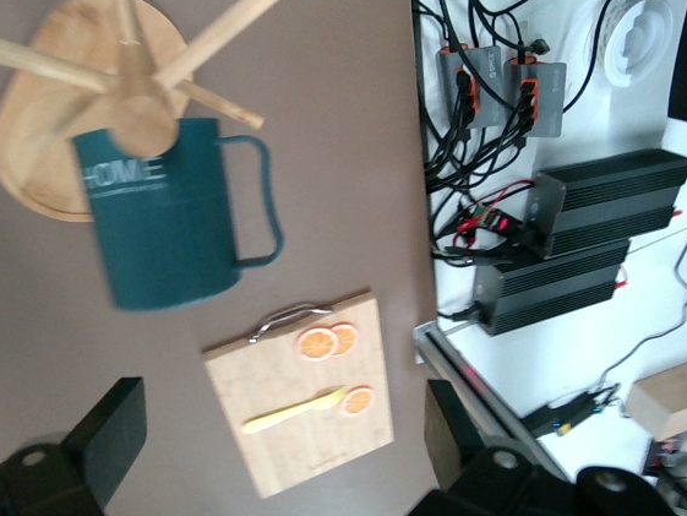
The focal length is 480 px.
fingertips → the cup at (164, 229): 12.0 centimetres
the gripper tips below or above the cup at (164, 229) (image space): below
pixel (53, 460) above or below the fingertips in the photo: below
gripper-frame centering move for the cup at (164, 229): left: 6.7 centimetres, up: 5.4 centimetres
